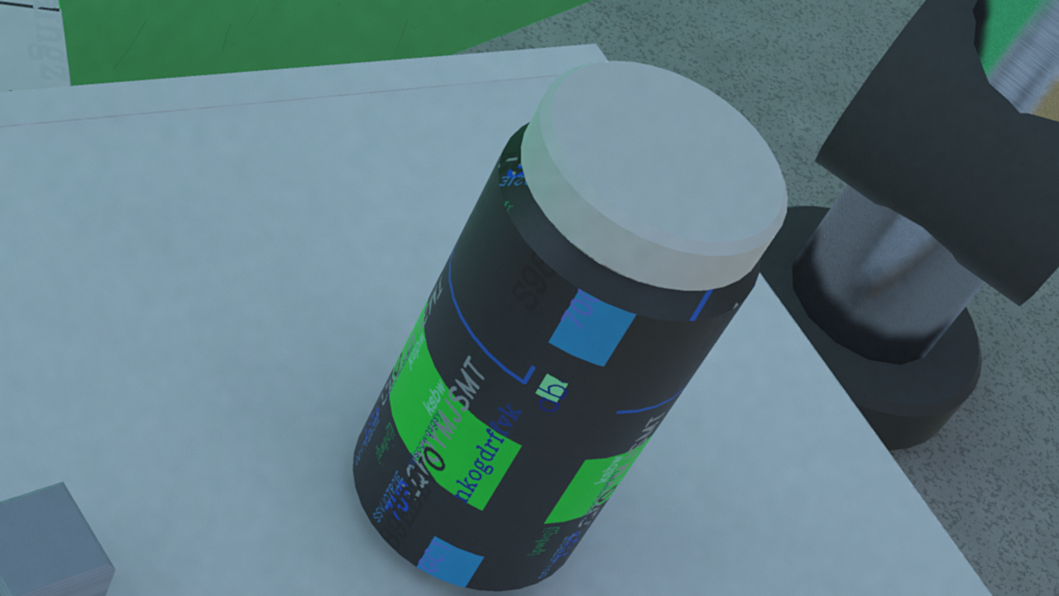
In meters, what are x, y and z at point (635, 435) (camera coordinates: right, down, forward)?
(0.025, 0.032, 0.416)

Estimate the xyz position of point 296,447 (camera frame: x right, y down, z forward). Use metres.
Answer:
(-0.060, 0.039, 0.466)

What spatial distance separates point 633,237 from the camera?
14.47 inches

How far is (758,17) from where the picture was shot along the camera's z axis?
1.100 m

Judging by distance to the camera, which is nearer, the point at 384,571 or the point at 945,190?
the point at 384,571

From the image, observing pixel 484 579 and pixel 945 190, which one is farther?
pixel 945 190

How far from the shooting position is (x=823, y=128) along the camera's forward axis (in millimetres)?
1046

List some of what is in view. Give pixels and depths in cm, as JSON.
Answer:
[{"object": "jar", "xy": [567, 322], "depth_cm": 38.3}]

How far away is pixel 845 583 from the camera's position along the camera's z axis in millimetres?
507

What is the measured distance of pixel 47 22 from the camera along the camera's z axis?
59.8 cm

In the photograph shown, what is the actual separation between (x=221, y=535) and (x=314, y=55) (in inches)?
38.01

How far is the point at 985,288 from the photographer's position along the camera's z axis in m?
1.000

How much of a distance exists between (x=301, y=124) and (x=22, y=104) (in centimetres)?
8.4

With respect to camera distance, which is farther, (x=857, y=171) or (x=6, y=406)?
(x=857, y=171)

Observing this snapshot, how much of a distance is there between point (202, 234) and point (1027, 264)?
0.414m

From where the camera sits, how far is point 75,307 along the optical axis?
1.541 ft

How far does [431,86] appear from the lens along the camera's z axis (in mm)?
586

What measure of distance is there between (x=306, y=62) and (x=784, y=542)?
3.038ft
